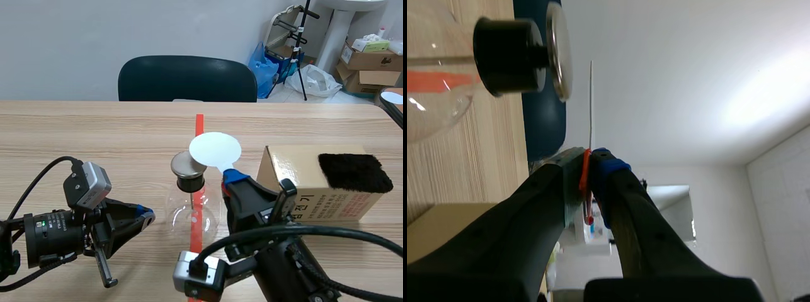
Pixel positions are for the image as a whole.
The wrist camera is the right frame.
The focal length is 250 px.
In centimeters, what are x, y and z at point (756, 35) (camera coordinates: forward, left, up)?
(112.7, -67.1, 53.4)

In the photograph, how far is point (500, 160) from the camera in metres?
0.41

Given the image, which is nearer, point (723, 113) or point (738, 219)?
point (723, 113)

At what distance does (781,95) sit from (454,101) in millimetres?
1883

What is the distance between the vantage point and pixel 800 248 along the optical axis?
203.5 centimetres

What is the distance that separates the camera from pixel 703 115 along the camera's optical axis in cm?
177.5

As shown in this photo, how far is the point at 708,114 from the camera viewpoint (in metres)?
1.76

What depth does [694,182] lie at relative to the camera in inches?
106.69

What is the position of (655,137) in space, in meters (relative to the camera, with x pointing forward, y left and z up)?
(2.091, -0.371, 0.104)

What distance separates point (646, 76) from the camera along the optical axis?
4.562ft

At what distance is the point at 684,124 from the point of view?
189.0 cm

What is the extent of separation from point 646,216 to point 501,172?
389mm

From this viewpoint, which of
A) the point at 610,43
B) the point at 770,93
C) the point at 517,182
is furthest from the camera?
the point at 770,93

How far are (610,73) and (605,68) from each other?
5.1 cm

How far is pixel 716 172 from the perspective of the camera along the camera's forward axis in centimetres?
273.8

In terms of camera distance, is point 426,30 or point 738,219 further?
point 738,219

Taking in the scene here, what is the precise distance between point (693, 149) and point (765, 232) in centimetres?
114.5
